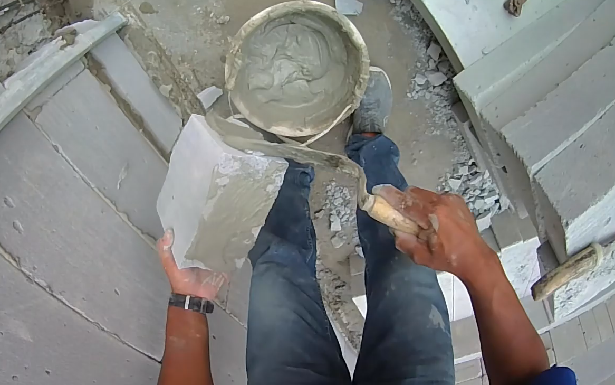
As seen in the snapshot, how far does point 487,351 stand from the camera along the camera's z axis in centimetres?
34.1

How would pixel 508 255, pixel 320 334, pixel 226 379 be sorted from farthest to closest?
pixel 508 255 > pixel 226 379 > pixel 320 334

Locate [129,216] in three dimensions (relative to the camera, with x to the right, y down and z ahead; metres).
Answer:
(-0.321, 0.045, 0.524)

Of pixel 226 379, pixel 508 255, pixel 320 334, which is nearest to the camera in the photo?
pixel 320 334

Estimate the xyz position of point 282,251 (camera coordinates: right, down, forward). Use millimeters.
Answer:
(-49, 118, 640)

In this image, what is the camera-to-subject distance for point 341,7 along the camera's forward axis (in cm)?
66.3

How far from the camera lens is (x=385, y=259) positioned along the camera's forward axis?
0.589 m

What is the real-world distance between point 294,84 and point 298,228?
12.76 inches

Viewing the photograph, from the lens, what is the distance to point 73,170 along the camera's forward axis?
0.422 meters

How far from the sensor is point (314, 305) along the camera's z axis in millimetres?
599

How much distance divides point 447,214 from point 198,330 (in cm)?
38.4

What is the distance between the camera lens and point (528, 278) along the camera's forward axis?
116.7 centimetres

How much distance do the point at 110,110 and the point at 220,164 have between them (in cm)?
35.8

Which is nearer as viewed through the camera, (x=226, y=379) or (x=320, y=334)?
(x=320, y=334)

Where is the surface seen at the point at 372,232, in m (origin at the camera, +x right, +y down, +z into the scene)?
(0.139, 0.083, 0.671)

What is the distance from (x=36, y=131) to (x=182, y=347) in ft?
1.334

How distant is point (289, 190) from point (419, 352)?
0.491m

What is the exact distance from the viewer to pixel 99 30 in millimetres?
499

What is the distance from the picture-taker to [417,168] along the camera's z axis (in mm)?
1005

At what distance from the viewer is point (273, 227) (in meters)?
0.767

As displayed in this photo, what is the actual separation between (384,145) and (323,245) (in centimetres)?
57.7
